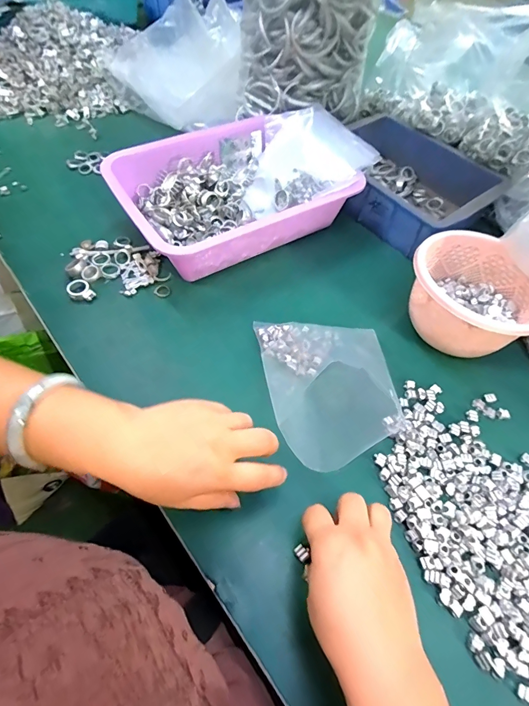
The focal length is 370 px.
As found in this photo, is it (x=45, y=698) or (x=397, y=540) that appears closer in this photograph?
(x=45, y=698)

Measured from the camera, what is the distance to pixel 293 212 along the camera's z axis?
462mm

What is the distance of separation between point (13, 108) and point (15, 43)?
13.5 cm

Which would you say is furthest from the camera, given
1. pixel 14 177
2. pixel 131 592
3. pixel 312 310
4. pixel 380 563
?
pixel 14 177

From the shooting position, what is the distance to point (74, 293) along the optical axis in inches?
17.89

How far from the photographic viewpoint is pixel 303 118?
0.549 meters

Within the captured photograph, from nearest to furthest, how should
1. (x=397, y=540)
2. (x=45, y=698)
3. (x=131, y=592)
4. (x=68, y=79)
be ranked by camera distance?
1. (x=45, y=698)
2. (x=131, y=592)
3. (x=397, y=540)
4. (x=68, y=79)

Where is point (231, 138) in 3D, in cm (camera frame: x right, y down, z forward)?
(-5.0, -32.1, 56.0)

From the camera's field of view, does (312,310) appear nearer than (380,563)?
No

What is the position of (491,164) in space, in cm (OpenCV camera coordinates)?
(32.4, -26.9, 53.4)

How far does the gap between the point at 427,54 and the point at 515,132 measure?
0.250 meters

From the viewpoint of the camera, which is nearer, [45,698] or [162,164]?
[45,698]

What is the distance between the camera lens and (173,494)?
10.45 inches

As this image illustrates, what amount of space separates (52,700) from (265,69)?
0.714 meters

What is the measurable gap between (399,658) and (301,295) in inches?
14.49

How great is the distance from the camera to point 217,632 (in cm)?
31.2

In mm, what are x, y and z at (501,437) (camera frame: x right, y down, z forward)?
(244, 86, 388)

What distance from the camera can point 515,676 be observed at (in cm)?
28.0

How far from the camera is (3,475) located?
741 mm

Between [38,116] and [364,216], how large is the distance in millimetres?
625

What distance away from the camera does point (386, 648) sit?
0.224 metres

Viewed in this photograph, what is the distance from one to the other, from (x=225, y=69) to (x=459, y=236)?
19.05 inches

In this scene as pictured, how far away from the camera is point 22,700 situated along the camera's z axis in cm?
14.8
